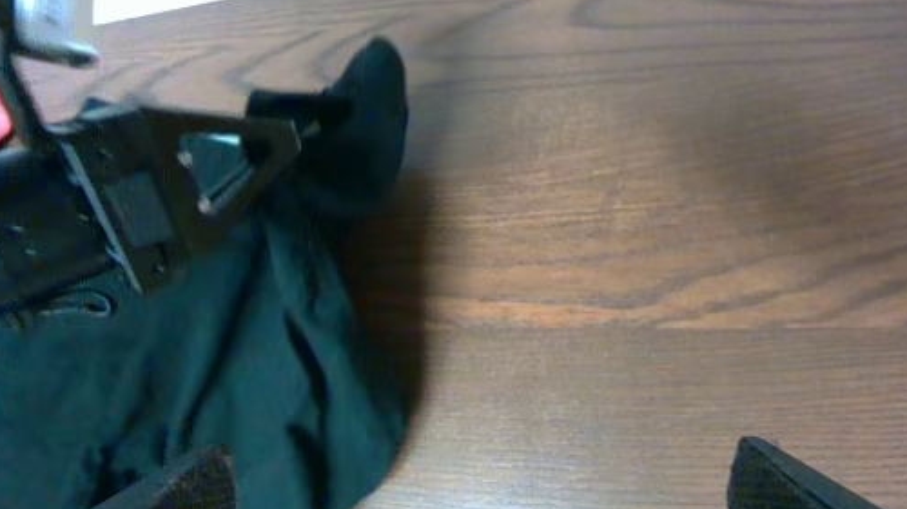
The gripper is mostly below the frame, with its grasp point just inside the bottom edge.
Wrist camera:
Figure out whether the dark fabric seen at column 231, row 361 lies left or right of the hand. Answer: left
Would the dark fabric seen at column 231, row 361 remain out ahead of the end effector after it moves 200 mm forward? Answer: yes
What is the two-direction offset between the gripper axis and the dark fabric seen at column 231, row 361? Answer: left by 179 mm; down by 161 mm
